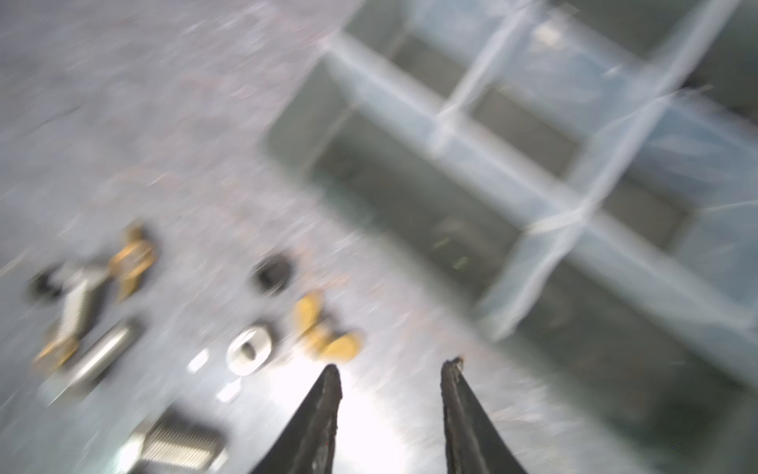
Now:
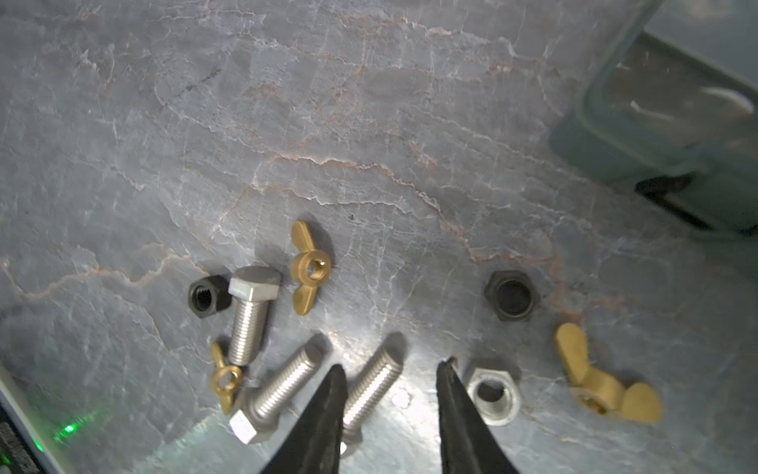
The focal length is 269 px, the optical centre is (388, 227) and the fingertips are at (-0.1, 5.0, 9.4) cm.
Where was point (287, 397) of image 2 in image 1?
[103, 361]
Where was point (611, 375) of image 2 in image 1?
[329, 330]
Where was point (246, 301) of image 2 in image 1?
[82, 285]
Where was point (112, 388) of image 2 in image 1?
out of view
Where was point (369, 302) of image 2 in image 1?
[183, 285]
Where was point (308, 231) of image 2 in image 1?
[140, 231]
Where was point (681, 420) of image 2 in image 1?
[377, 359]
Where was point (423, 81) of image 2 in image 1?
[228, 127]
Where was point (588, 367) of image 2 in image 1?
[314, 324]
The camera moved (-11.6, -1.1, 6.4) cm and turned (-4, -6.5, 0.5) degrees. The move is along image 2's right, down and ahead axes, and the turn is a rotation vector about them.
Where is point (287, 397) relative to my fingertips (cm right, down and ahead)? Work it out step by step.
Same point in image 1: (103, 361)
Lens distortion: small
With the camera's turn undone = (103, 361) rotated by (4, 6.5, -0.5) degrees = (169, 328)
Parallax in x = 169 - 287 = -118 px
Pixels from centre = 169 - 388 = -219 px
Depth = (focal length * move right - pixels from centre * move ahead) / parallax = (269 * (-11.6) - (-219) * 6.4) / (-118) = (-3120.4 - (-1401.6)) / (-118) = -1718.8 / (-118) = 14.6 cm
Right of the camera ≈ -5.5 cm
Down from the camera ≈ 8.7 cm
From the fingertips = (right, down, depth) - fingertips = (-5.5, 8.7, 14.6) - (-0.1, 5.0, 9.4) = (-5.4, 3.7, 5.2) cm
Is that point where the fingertips would close? no
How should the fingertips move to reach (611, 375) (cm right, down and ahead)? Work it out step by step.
Same point in image 1: (329, 330)
Lens distortion: small
With the camera's turn undone = (329, 330) rotated by (4, 6.5, -0.5) degrees = (362, 308)
Parallax in x = 362 - 611 = -249 px
Pixels from centre = 362 - 388 = -26 px
Depth = (focal length * move right - pixels from centre * move ahead) / parallax = (269 * (-11.6) - (-26) * 6.4) / (-249) = (-3120.4 - (-166.4)) / (-249) = -2954 / (-249) = 11.9 cm
Right of the camera ≈ 9.9 cm
Down from the camera ≈ 6.2 cm
From the fingertips = (right, down, depth) - fingertips = (9.9, 6.2, 11.9) - (-0.1, 5.0, 9.4) = (10.0, 1.2, 2.5) cm
Is that point where the fingertips would close? no
